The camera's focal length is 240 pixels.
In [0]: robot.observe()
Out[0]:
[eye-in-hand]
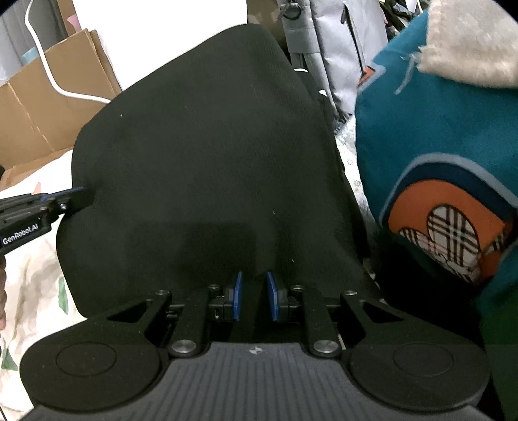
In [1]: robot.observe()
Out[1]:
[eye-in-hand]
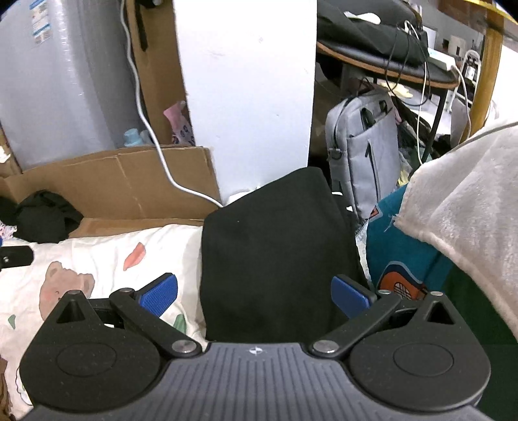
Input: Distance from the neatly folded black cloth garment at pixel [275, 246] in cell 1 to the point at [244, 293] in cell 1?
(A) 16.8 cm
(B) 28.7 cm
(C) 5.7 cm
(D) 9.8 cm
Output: (D) 9.8 cm
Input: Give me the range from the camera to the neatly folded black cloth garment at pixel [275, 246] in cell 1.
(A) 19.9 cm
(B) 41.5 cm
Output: (B) 41.5 cm
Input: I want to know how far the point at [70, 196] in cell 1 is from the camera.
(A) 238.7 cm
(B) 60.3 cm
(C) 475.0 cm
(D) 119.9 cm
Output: (B) 60.3 cm
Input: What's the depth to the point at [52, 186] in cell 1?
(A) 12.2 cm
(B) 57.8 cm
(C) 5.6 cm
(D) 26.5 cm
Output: (B) 57.8 cm
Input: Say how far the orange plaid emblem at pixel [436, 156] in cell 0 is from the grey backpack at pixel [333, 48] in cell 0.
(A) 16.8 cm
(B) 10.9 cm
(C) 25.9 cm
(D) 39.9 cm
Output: (C) 25.9 cm
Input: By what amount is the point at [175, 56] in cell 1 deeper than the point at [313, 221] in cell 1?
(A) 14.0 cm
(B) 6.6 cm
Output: (A) 14.0 cm
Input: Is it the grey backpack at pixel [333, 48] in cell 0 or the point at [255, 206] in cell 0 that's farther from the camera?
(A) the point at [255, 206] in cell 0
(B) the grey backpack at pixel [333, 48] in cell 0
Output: (B) the grey backpack at pixel [333, 48] in cell 0
